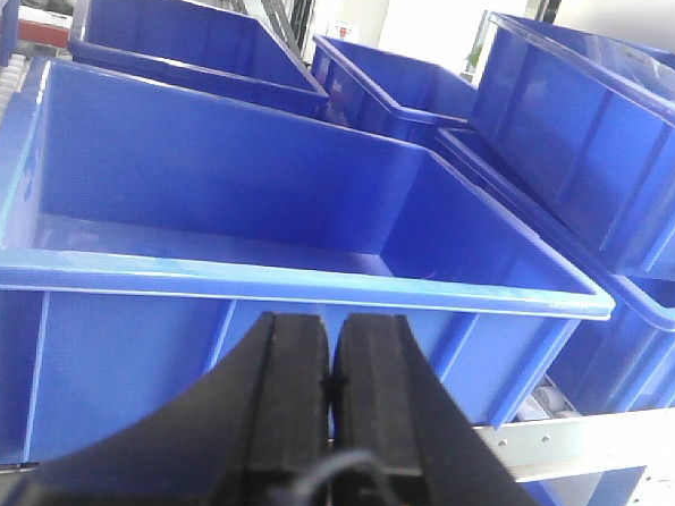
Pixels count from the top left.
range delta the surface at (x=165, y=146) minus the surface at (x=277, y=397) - 0.506 m
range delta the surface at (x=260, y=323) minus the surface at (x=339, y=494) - 0.030 m
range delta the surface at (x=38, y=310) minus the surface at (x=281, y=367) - 0.203 m
